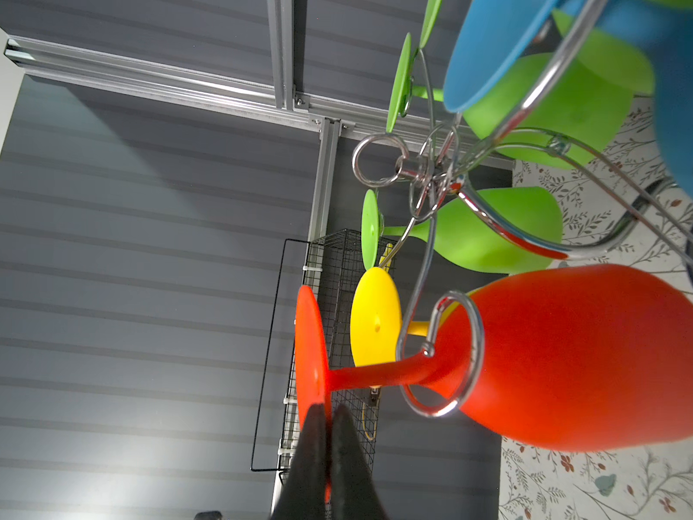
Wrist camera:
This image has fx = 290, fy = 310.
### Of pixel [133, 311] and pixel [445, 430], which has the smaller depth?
pixel [133, 311]

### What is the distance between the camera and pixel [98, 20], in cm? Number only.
41.2

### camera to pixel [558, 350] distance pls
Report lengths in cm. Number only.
11.6

